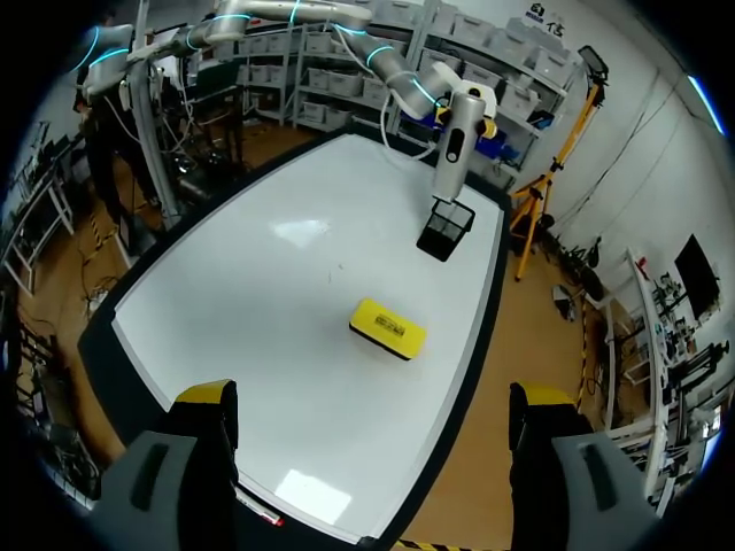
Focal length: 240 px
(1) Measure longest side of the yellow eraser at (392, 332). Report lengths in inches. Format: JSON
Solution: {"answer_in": 4.4}
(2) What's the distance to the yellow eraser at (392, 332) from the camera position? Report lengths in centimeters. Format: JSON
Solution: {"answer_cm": 34.4}
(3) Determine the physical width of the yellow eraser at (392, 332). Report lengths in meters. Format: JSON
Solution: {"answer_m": 0.052}
